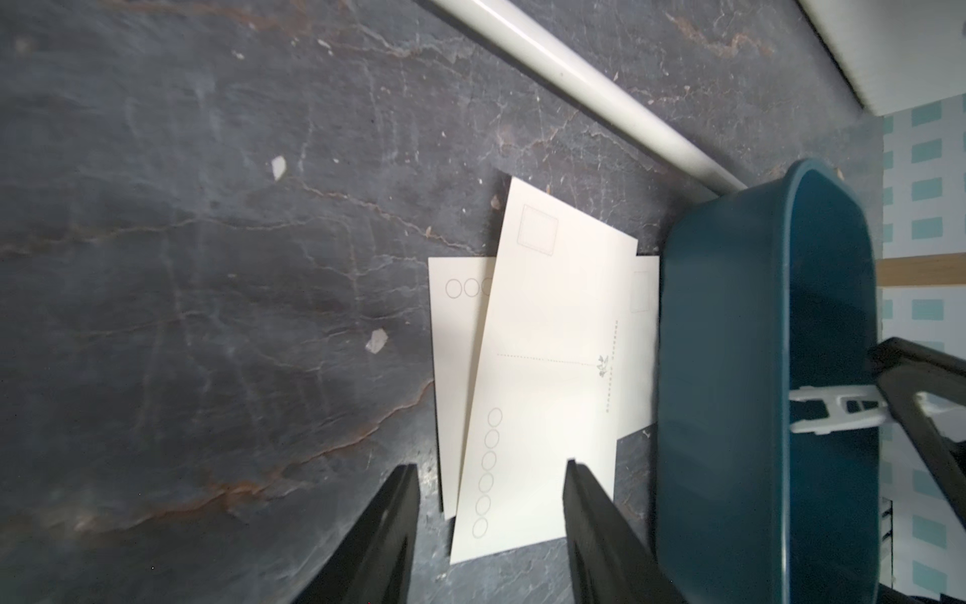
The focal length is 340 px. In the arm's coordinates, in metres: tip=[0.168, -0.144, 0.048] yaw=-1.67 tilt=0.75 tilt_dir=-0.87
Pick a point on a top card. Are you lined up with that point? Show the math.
Top card: pixel (554, 323)
Where the gripper would land if lowered vertically: (435, 442)
Offset right in the image ≈ 0.058 m
Offset up in the image ≈ 0.039 m
Image right, in the arm's axes = (cos(yaw), sin(yaw)) = (cos(-1.67), sin(-1.67)) = (-0.099, -0.995)
Image up, in the arm's axes = (-sin(yaw), cos(yaw)) = (0.995, -0.099)
Move = offset right × image right + offset up × image up = 0.058 × (-0.099, -0.995) + 0.039 × (0.995, -0.099) = (0.033, -0.062) m
New position = tip + move = (0.168, -0.144) + (0.033, -0.062) = (0.201, -0.206) m
Distance to move = √(0.033² + (-0.062)²) = 0.070 m
Lined up (within 0.02 m)? 0.070 ≥ 0.02, so no
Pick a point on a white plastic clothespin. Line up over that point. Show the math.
White plastic clothespin: pixel (830, 410)
Where the gripper would land if lowered vertically: (435, 442)
Offset right in the image ≈ 0.223 m
Offset up in the image ≈ -0.011 m, after correcting for the viewing angle (in raw pixels, the point is above the landing spot)
Image right, in the arm's axes = (cos(yaw), sin(yaw)) = (cos(-1.67), sin(-1.67)) = (-0.099, -0.995)
Image up, in the arm's axes = (-sin(yaw), cos(yaw)) = (0.995, -0.099)
Move = offset right × image right + offset up × image up = 0.223 × (-0.099, -0.995) + (-0.011) × (0.995, -0.099) = (-0.033, -0.221) m
New position = tip + move = (0.168, -0.144) + (-0.033, -0.221) = (0.135, -0.365) m
Distance to move = √((-0.033)² + (-0.221)²) = 0.223 m
Lined up before the move (within 0.02 m)? 0.223 ≥ 0.02, so no
